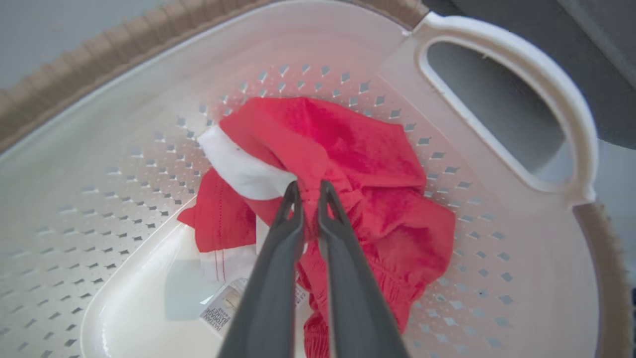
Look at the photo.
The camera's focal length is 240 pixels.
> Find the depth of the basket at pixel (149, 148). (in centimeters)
13.3cm or so.
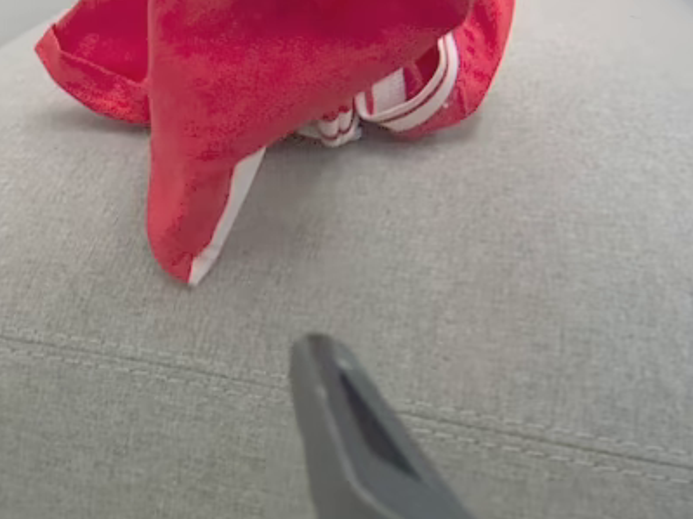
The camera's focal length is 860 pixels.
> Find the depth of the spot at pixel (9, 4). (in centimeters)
112.1cm or so.
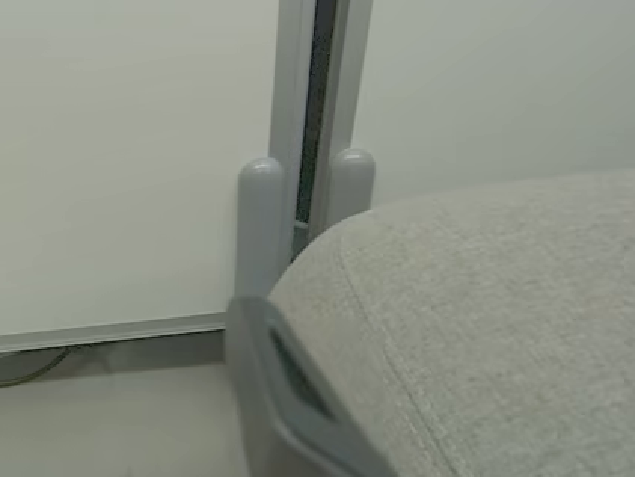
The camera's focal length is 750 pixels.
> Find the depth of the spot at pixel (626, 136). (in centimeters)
77.3cm or so.
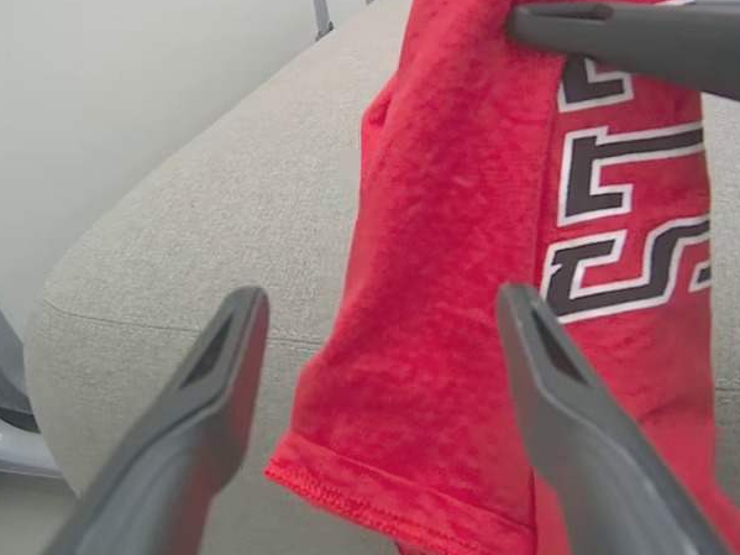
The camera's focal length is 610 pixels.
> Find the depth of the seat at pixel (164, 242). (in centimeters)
41.5cm or so.
